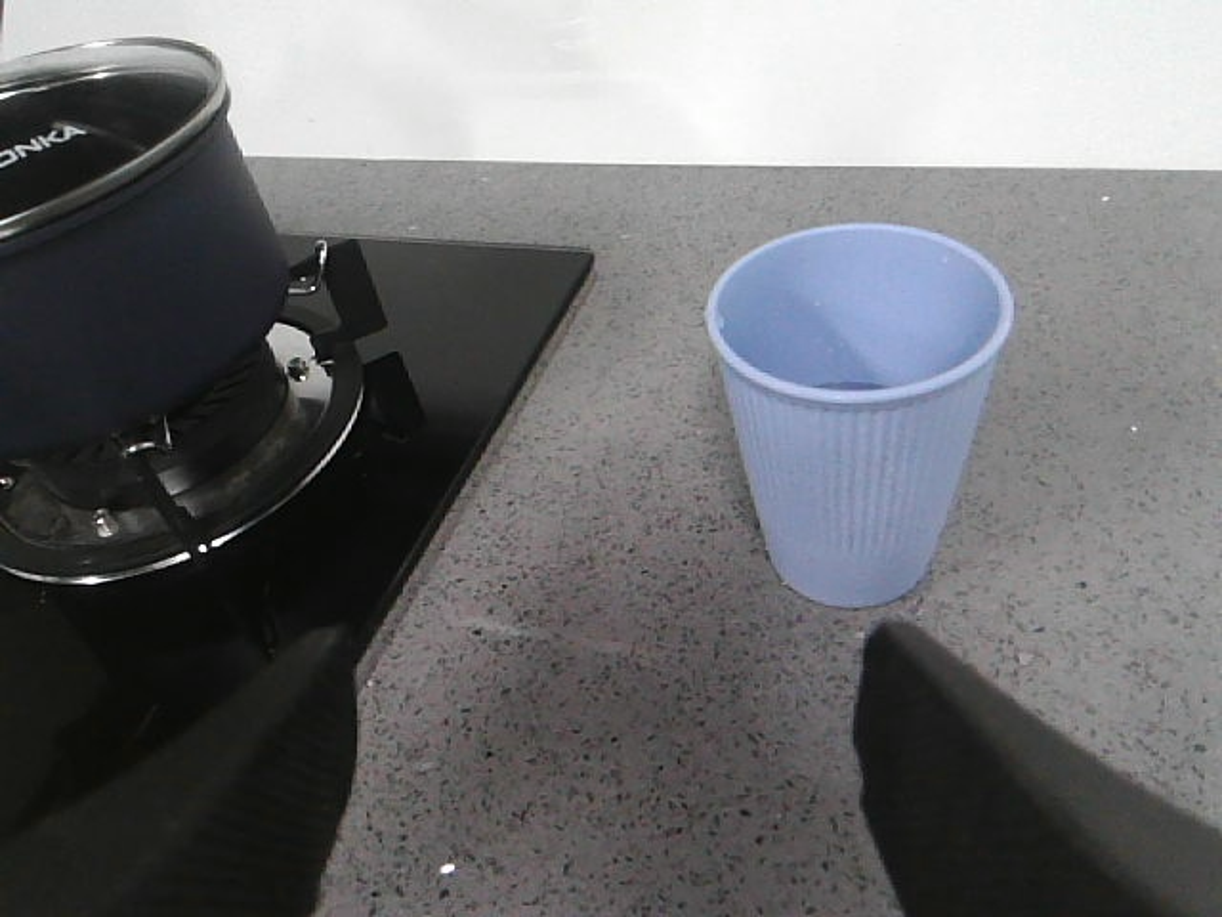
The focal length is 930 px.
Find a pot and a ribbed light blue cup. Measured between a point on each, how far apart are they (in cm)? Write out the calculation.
Pot: at (142, 258), depth ≈ 31.5 cm
Ribbed light blue cup: at (860, 333), depth ≈ 31.1 cm
Gap in the image plane ≈ 24.1 cm
Depth gap = 31.5 − 31.1 = 0.4 cm
Distance = √(gap in the image plane² + depth gap²) = √(24.1² + 0.4²) = 24.1 cm
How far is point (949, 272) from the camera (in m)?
0.280
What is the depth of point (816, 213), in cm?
50.2
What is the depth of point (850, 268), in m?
0.298
